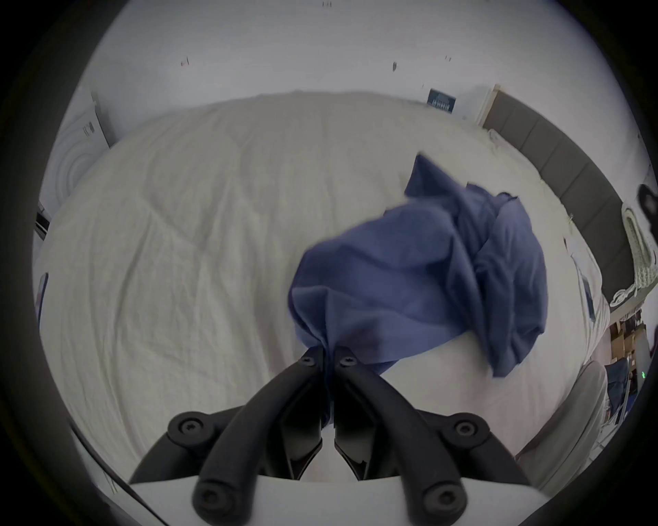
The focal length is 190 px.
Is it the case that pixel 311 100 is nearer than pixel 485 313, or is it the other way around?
pixel 485 313

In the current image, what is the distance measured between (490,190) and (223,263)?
49.8 cm

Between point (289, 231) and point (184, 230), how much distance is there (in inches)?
5.20

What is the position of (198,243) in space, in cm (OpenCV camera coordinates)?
(-14.5, -2.2, 18.3)

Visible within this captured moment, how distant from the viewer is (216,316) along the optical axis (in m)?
0.149

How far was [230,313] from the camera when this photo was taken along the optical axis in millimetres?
153

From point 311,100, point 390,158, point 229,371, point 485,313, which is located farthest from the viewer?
point 311,100

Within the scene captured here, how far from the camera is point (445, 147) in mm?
375

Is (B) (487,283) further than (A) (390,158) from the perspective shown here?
No

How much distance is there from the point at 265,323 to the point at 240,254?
0.244 feet

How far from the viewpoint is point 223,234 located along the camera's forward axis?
0.191 metres

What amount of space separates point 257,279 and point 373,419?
149 mm

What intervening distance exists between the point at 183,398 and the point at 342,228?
0.757 feet

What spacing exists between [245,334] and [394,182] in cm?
27.2

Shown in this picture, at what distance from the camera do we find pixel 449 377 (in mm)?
138

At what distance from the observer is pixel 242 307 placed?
15.7 centimetres

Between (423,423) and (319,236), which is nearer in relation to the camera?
(423,423)

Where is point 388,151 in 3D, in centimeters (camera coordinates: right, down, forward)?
(10.9, -20.8, 31.2)

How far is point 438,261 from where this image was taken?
174mm

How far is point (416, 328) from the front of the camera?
152 millimetres

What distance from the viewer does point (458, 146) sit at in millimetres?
400

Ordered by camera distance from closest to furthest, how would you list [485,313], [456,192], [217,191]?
[485,313]
[456,192]
[217,191]

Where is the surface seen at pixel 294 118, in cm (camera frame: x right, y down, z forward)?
(-8.3, -34.2, 37.1)
